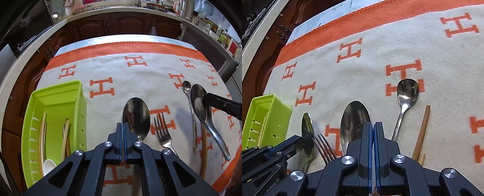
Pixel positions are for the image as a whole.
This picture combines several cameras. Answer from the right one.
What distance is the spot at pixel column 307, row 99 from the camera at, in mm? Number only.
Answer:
265
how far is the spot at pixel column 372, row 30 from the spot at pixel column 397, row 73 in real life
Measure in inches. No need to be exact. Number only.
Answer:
4
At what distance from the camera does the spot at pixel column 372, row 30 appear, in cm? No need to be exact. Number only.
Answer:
25
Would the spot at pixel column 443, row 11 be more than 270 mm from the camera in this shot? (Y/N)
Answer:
N
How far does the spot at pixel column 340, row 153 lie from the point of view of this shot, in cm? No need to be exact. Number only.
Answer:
19
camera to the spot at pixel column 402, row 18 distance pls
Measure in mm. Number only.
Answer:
231
